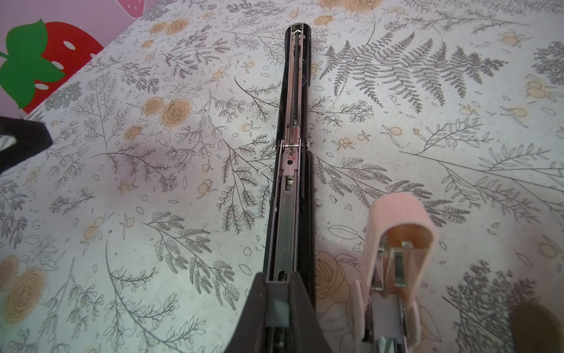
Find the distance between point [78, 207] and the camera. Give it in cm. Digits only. 20.0
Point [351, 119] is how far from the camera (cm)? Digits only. 17.9
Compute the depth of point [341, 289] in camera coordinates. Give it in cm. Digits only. 12.7
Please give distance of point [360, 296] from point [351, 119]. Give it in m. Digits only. 0.132
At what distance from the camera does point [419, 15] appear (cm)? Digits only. 21.8
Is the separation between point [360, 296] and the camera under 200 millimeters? yes
